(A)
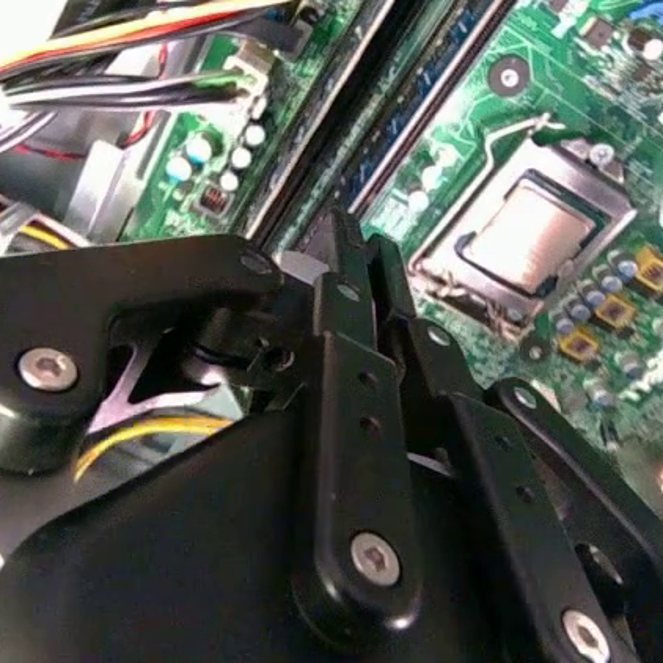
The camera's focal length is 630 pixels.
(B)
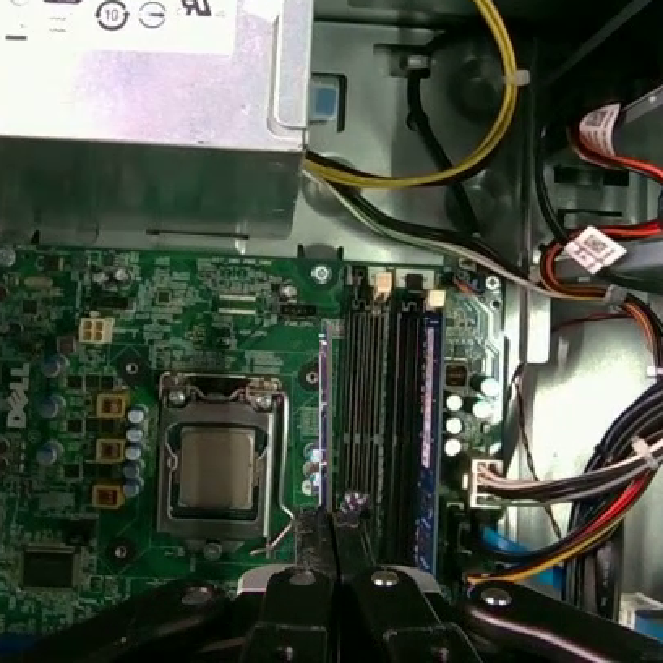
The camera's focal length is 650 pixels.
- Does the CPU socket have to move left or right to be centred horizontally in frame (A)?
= left
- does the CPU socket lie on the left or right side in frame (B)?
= left
